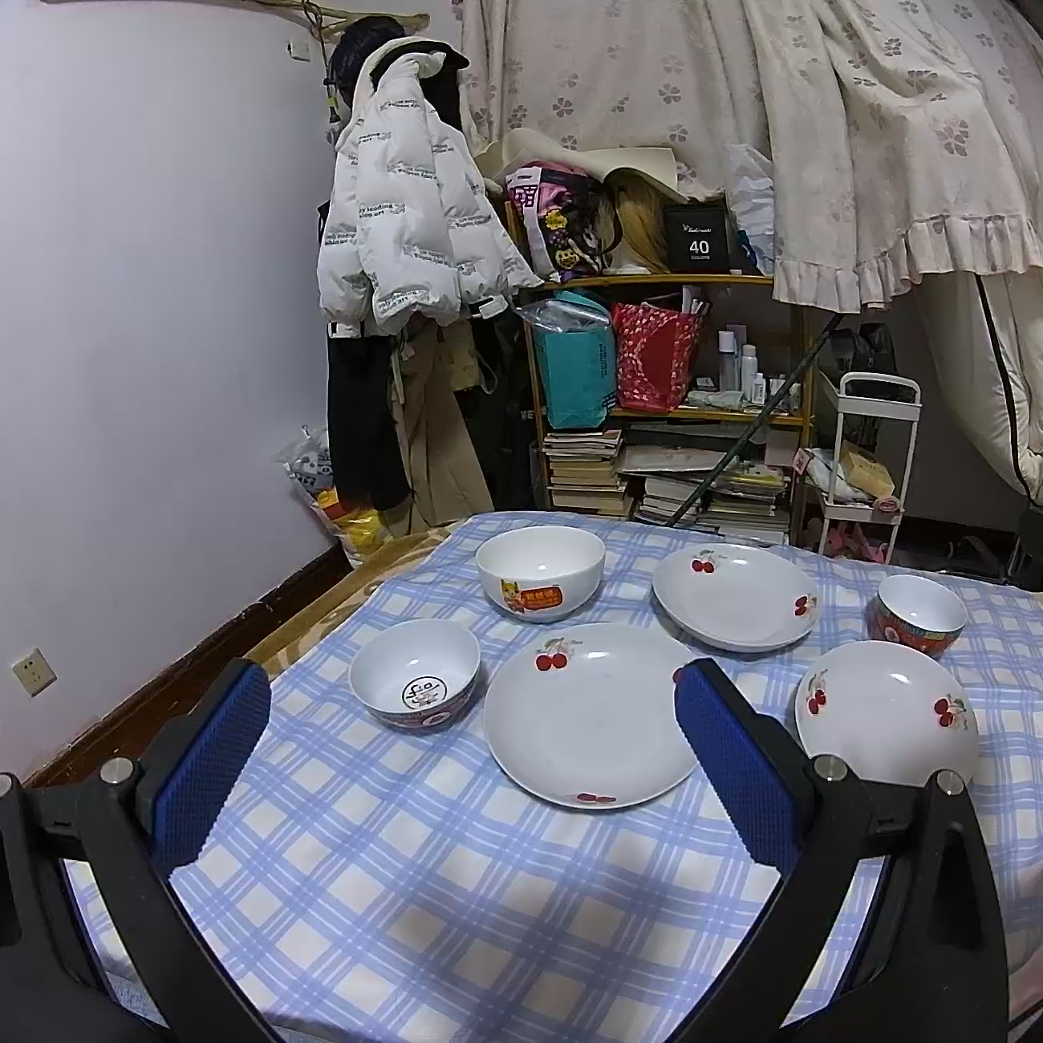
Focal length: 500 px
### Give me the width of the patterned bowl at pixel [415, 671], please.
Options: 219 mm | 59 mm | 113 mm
113 mm

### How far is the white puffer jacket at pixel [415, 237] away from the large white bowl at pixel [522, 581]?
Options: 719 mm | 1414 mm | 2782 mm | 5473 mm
719 mm

